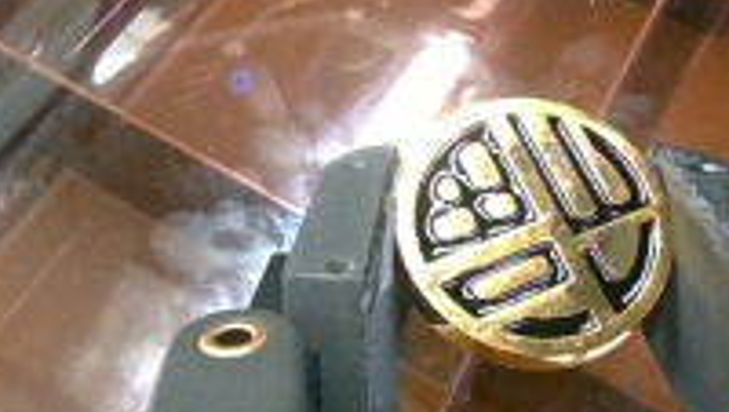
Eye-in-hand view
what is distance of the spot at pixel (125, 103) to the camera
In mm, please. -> 198 mm
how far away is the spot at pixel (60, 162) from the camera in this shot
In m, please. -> 0.190 m
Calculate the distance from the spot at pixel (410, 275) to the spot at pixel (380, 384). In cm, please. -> 1.3 cm
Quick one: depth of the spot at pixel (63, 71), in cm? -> 20.0 cm
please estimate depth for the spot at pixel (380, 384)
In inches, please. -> 3.2 in
